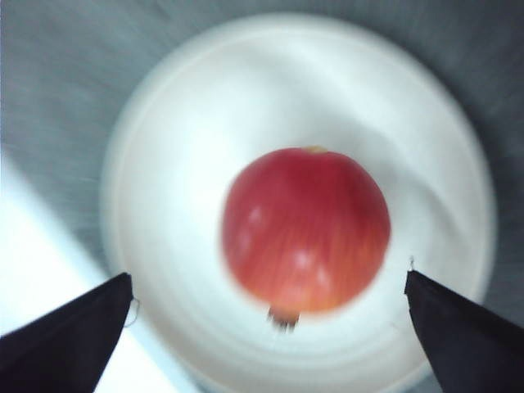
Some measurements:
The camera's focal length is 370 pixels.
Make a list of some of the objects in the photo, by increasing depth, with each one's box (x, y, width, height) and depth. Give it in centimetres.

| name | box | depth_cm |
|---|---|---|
| red pomegranate | [222, 147, 169, 180] | 13.8 |
| white bowl | [102, 15, 393, 378] | 19.6 |

